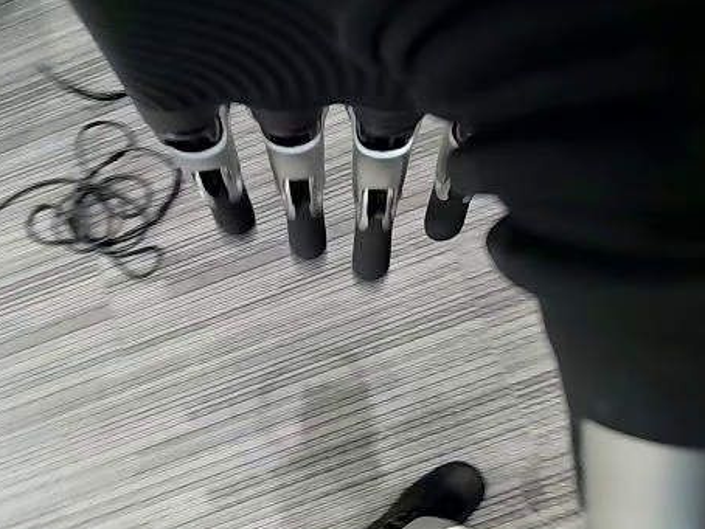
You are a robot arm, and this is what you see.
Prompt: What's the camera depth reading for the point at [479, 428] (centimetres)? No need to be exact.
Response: approx. 59 cm

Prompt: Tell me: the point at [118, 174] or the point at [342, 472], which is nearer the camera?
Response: the point at [342, 472]

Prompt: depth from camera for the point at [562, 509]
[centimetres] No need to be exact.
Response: approx. 55 cm

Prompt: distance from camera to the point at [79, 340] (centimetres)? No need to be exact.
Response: approx. 66 cm

